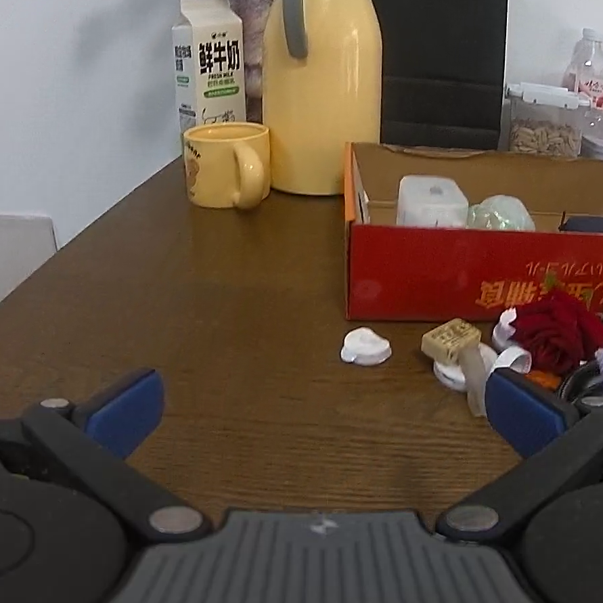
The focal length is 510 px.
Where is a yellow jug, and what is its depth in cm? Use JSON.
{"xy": [322, 67], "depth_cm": 51.5}
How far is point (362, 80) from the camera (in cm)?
54.0
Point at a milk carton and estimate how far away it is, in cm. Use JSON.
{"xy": [210, 60], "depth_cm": 59.8}
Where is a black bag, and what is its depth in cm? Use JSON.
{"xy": [437, 33], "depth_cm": 61.9}
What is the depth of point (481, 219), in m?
0.396
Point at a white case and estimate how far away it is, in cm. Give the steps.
Position in the image: (430, 202)
Opposite edges: (397, 200), (468, 202)
Size in pixels = √((468 - 397)² + (202 - 200)²) = 71 px
Real size ≈ 4.7 cm
Depth = focal length × real size / size in pixels = 510 × 4.7 / 71 = 33.8 cm
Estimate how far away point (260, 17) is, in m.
0.607
